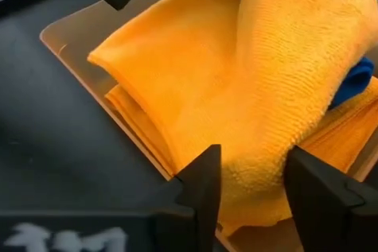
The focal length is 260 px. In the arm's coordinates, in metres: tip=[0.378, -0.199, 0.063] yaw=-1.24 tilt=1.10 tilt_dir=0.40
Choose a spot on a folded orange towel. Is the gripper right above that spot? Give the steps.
Folded orange towel: pixel (154, 70)
Going straight down, the gripper lands at: (251, 154)
Error right in the picture: about -0.065 m
Error up in the picture: about 0.086 m
Picture right, in the arm's axes = (cos(yaw), sin(yaw)) = (cos(-1.24), sin(-1.24)) = (0.325, -0.946)
Picture up, in the arm's axes = (-sin(yaw), cos(yaw)) = (0.946, 0.325)
Move = error right * picture right + error up * picture up = -0.065 * (0.325, -0.946) + 0.086 * (0.946, 0.325) = (0.060, 0.089) m
Goal = tip + move = (0.378, -0.199) + (0.060, 0.089) = (0.438, -0.110) m
Distance to move = sqrt(0.060^2 + 0.089^2) = 0.107 m
Lined up (within 0.02 m)? 0.107 >= 0.02, so no
